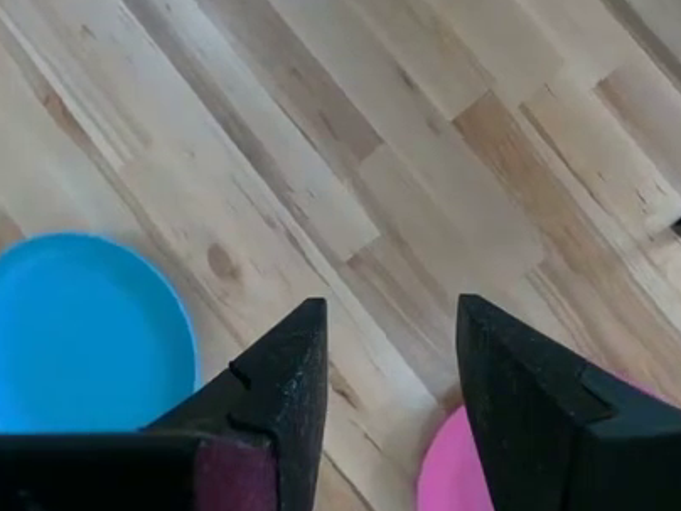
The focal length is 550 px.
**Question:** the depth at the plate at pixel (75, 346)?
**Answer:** 428 mm

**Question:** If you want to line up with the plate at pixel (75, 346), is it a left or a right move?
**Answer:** left

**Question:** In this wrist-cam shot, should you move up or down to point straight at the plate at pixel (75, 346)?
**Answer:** down

